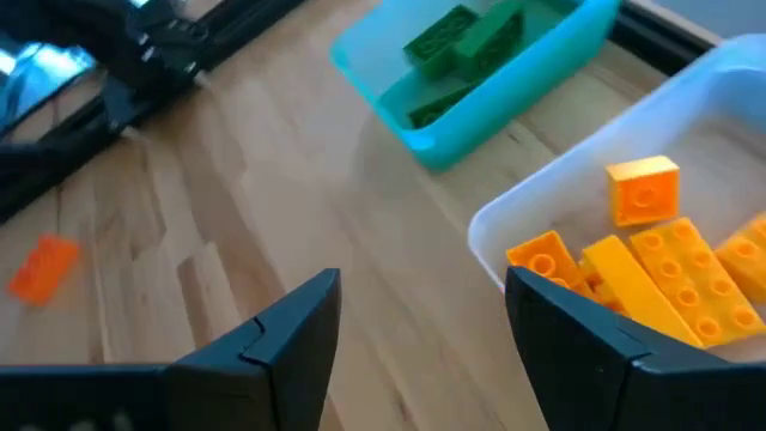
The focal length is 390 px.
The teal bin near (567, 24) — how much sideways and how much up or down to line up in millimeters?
102 to the right, 84 up

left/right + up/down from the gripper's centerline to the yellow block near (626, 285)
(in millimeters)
111 to the right, 47 down

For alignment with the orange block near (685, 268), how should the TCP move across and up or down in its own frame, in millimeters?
145 to the right, 41 down

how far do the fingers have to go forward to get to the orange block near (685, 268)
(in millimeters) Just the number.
85

